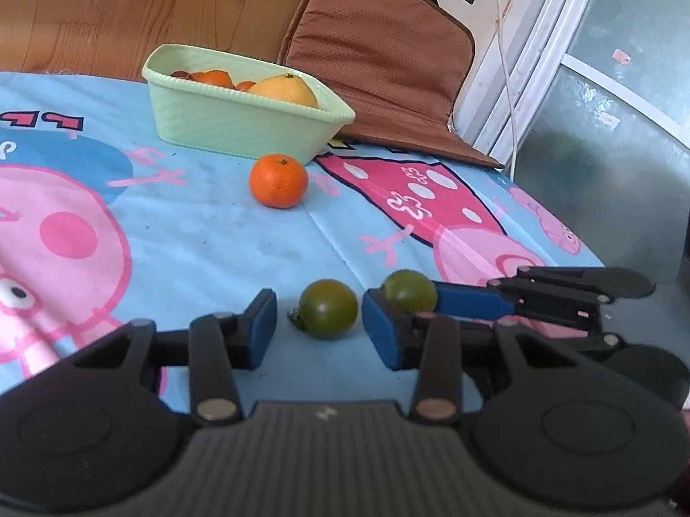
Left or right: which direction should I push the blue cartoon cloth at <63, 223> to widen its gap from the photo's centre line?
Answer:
left
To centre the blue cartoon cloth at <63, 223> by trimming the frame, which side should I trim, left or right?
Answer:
right
